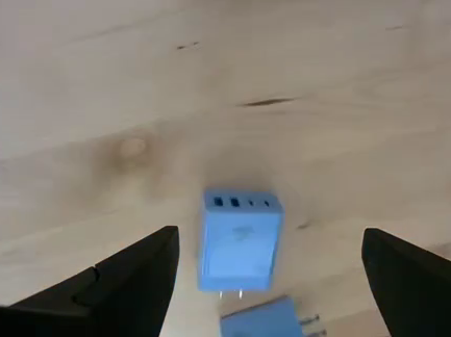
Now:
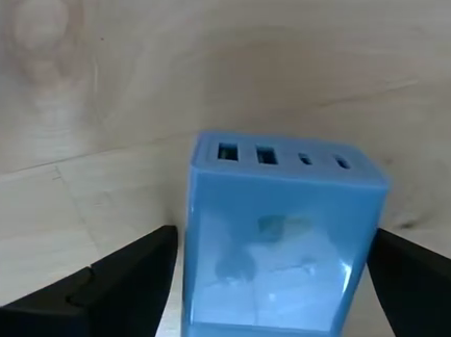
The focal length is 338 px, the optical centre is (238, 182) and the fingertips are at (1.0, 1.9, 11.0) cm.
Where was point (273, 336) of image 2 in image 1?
[241, 280]
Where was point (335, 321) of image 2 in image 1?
[268, 270]
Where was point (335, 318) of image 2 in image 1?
[269, 270]
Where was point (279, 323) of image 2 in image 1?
[244, 274]
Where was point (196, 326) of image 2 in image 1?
[204, 274]
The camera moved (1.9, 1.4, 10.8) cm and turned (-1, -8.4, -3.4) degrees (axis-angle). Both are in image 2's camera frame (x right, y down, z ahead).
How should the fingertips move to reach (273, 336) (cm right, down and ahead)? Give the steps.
Same point in image 1: (241, 280)
Lens distortion: small
With the camera's turn undone = (241, 280) rotated by (1, 8.4, 3.4) degrees = (285, 276)
Disparity in y = 276 - 336 = -60 px
Pixels from centre = 276 - 182 = 94 px
Depth = (focal length * move down - pixels from centre * move ahead) / disparity = (338 * 1.4 - 94 * 10.8) / (-60) = (473.2 - 1015.2) / (-60) = -542 / (-60) = 9.0 cm
Right of the camera = (x - centre x) * depth / focal length = (273 - 238) * 9.0 / 338 = 0.9 cm
Down from the camera = (y - centre y) * depth / focal length = (336 - 182) * 9.0 / 338 = 4.1 cm
Offset = (right, down, depth) - fingertips = (0.9, 4.1, 9.0) - (1.0, 1.9, 11.0) = (-0.1, 2.2, -2.0) cm
Between the fingers? maybe
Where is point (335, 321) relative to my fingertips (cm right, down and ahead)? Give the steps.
Same point in image 1: (268, 270)
Lens distortion: small
With the camera's turn undone = (268, 270) rotated by (1, 8.4, 3.4) degrees = (313, 269)
Disparity in y = 269 - 321 = -52 px
Pixels from centre = 269 - 182 = 87 px
Depth = (focal length * move down - pixels from centre * move ahead) / disparity = (338 * 1.4 - 87 * 10.8) / (-52) = (473.2 - 939.6) / (-52) = -466.4 / (-52) = 9.0 cm
Right of the camera = (x - centre x) * depth / focal length = (335 - 238) * 9.0 / 338 = 2.6 cm
Down from the camera = (y - centre y) * depth / focal length = (321 - 182) * 9.0 / 338 = 3.7 cm
Offset = (right, down, depth) - fingertips = (2.6, 3.7, 9.0) - (1.0, 1.9, 11.0) = (1.6, 1.8, -2.0) cm
Between the fingers? maybe
